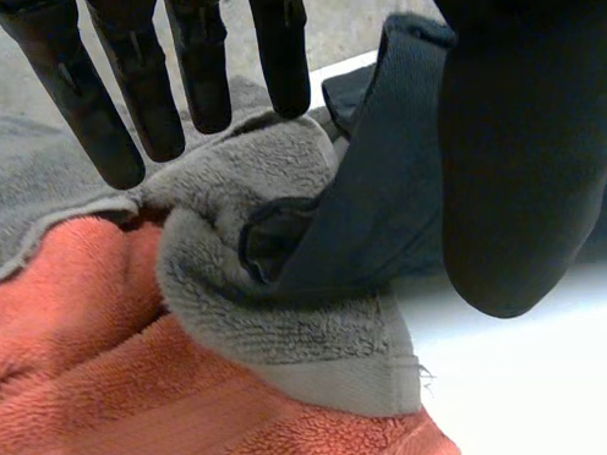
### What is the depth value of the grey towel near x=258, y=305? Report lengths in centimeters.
Approximately 17.0 cm

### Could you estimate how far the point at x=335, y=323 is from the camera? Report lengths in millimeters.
Approximately 164 mm

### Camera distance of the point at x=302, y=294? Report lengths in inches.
Approximately 6.7 in

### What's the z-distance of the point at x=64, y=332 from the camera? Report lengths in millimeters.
Approximately 174 mm

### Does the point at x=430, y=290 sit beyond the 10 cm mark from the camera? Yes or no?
Yes

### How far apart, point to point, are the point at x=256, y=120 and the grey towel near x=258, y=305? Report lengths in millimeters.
Approximately 133 mm

